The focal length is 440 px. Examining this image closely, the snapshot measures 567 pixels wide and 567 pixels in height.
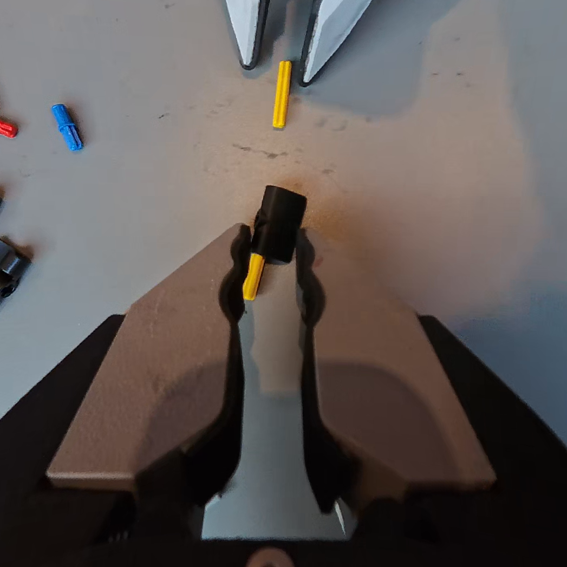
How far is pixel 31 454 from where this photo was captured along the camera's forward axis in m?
0.067

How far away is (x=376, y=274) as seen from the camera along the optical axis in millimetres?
155

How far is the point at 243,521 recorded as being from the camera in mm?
151

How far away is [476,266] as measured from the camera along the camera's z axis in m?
0.156

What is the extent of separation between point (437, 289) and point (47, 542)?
134 millimetres

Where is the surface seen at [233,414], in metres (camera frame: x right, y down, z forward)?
(-0.009, 0.022, 0.075)

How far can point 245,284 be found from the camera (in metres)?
0.151

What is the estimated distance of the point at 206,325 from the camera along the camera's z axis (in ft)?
0.302

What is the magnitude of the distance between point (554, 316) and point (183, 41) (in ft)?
0.543

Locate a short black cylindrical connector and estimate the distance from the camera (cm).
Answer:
(281, 231), 14.8 cm

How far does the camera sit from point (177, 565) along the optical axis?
0.051 m

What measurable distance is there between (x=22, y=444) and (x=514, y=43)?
192mm

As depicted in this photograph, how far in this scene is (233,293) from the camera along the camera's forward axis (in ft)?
0.352

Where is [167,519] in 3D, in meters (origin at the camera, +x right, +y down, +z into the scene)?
(-0.016, 0.031, 0.059)
